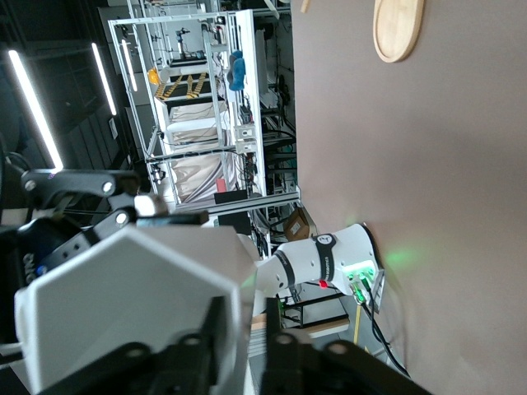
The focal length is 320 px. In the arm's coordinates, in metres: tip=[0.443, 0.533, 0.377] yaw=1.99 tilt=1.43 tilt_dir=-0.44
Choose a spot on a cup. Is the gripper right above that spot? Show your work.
Cup: at (123, 305)
Where the gripper would land: (249, 313)
Offset right in the image: about -0.007 m
Offset up in the image: about 0.018 m
Image right, in the arm's axes = (cos(yaw), sin(yaw)) = (cos(1.99), sin(1.99)) = (-0.407, 0.913)
Image up, in the arm's axes = (-sin(yaw), cos(yaw)) = (-0.913, -0.407)
Move = offset right * image right + offset up * image up = -0.007 * (-0.407, 0.913) + 0.018 * (-0.913, -0.407) = (-0.014, -0.014) m
Goal = tip + move = (0.443, 0.533) + (-0.014, -0.014) = (0.429, 0.519) m
Distance to move = sqrt((-0.014)^2 + (-0.014)^2) = 0.01980 m
Lined up (within 0.02 m)? 0.01980 < 0.02, so yes
